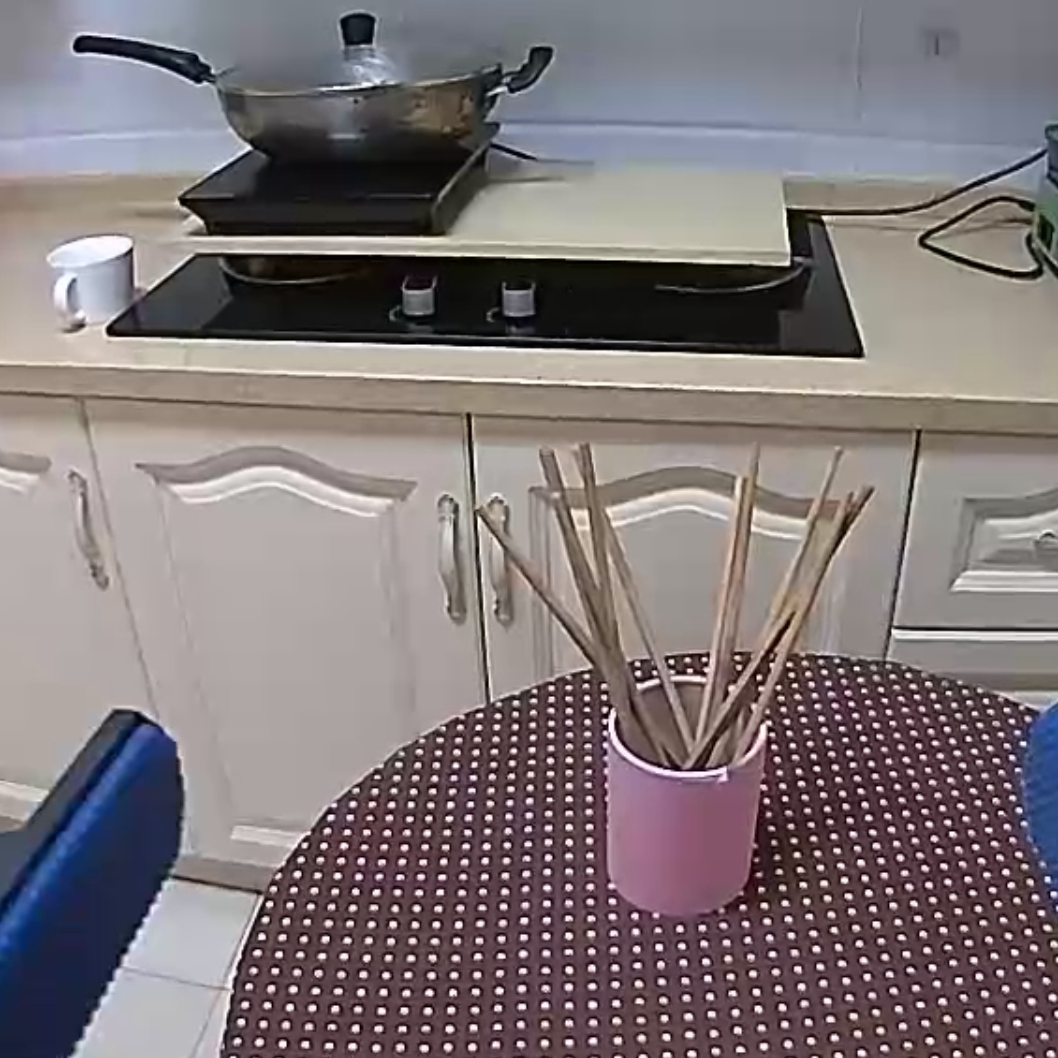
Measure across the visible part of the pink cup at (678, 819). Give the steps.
True span ≈ 7.7 cm
Edges: (605, 819), (757, 819)
Apparent span = 757 - 605 = 152 px
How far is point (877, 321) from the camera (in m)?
1.11
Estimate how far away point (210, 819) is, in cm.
130.0
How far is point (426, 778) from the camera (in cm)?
66.9
